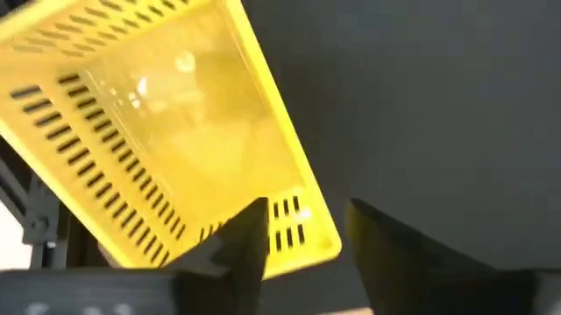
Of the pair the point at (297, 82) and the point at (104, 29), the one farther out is the point at (297, 82).
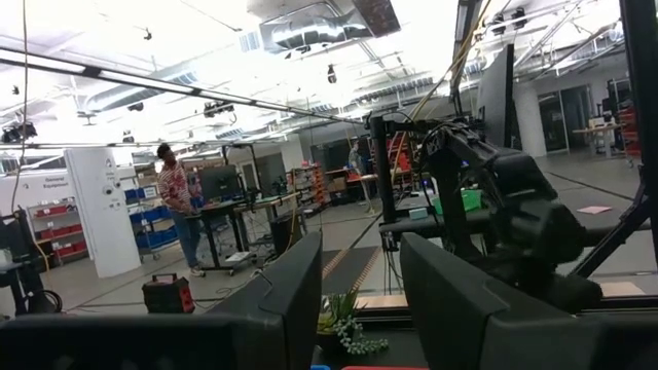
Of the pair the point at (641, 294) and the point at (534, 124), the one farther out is the point at (534, 124).
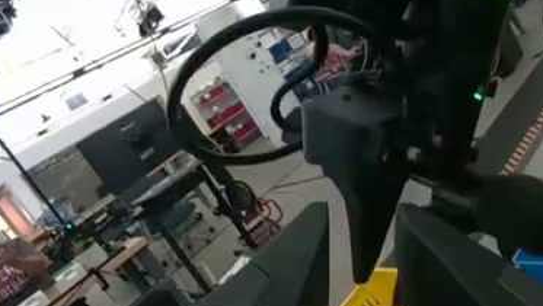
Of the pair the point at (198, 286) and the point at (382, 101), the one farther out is the point at (198, 286).
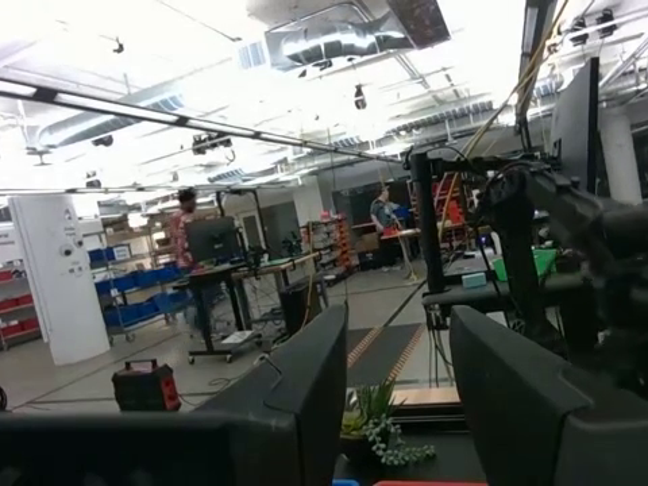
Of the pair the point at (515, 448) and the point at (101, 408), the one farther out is the point at (101, 408).
